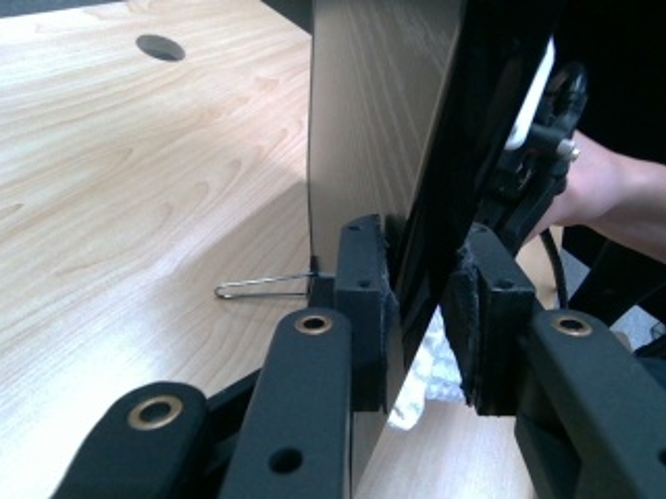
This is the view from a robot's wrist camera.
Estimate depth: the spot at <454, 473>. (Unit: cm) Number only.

31.0

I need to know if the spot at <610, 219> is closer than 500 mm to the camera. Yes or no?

Yes

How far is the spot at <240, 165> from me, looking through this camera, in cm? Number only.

42.9

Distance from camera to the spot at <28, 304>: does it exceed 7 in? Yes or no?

Yes

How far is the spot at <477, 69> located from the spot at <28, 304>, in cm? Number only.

30.0

